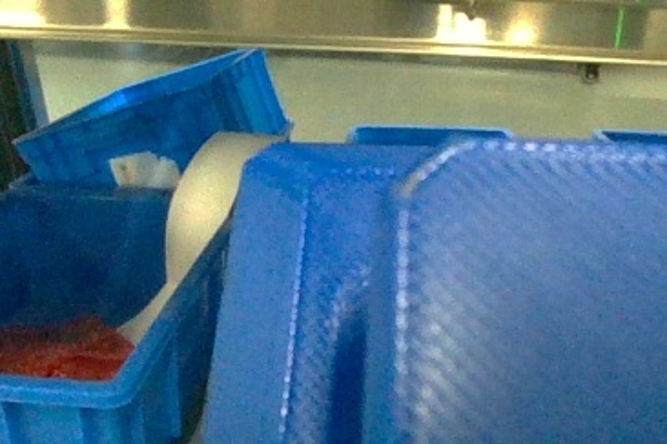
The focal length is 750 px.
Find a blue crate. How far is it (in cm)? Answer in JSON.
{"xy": [166, 117], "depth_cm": 104.7}
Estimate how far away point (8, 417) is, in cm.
60.6
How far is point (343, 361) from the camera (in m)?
0.078
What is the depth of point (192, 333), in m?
0.811
